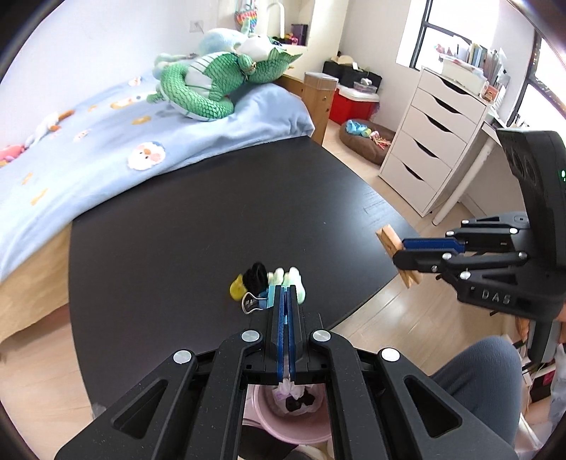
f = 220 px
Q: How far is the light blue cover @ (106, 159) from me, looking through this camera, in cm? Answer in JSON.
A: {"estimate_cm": 32.5}
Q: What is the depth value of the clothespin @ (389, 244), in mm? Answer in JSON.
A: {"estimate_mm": 172}
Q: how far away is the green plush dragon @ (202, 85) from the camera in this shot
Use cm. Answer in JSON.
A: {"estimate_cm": 38.9}
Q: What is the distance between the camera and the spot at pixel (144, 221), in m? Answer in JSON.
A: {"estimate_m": 0.301}
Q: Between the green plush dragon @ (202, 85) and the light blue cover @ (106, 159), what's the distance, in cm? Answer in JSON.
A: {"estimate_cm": 27.5}
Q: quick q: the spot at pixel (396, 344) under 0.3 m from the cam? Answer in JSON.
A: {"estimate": false}
